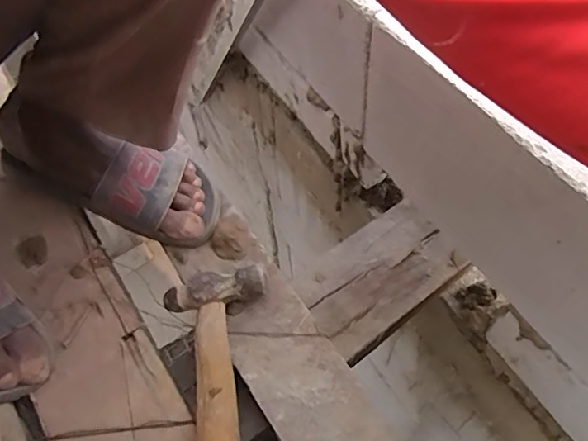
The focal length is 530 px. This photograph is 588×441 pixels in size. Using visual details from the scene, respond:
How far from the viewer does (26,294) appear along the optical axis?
0.566 m

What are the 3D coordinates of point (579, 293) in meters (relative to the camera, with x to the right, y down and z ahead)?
(0.243, 0.062, 0.440)

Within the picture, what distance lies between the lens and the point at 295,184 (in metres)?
1.051

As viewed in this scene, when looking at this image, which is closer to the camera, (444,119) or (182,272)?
(444,119)

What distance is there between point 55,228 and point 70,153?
0.090 m

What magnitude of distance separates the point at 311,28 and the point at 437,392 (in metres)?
0.637

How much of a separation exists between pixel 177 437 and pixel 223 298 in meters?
0.134

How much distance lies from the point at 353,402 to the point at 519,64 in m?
0.362

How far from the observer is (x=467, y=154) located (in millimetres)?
485

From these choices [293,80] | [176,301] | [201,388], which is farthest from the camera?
[293,80]

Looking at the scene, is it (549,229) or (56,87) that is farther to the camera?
(56,87)

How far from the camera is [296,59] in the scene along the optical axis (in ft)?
2.456

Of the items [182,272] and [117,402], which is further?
[182,272]

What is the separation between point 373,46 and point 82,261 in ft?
1.274

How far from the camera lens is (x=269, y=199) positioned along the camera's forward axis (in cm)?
127.9

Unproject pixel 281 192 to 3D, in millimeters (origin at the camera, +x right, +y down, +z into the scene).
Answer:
(-29, -62, 1187)

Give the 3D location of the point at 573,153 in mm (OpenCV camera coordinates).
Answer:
(151, -36, 279)

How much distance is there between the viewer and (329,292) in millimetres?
618

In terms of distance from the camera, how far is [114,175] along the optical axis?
22.56 inches

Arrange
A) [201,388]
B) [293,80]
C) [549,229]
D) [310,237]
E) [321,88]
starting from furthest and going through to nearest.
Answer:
[310,237]
[293,80]
[321,88]
[201,388]
[549,229]

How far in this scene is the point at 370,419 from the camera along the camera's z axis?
493mm

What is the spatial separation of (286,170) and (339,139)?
1.102 feet

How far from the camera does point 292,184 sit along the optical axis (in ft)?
3.516
